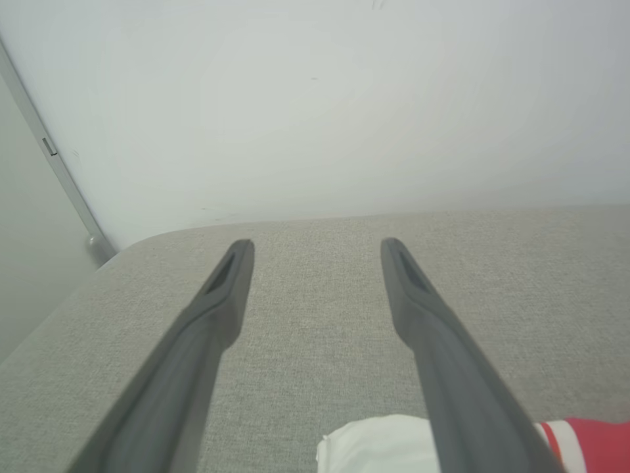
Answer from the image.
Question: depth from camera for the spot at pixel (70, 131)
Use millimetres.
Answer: 640 millimetres

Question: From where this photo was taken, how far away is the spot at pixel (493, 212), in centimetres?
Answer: 40.3 centimetres

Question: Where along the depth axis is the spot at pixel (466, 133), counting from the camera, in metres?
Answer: 0.535 metres

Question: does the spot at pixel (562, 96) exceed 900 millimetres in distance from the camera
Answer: no

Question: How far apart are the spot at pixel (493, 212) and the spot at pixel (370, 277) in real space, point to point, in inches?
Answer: 8.2 inches

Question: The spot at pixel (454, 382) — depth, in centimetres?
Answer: 6.0 centimetres

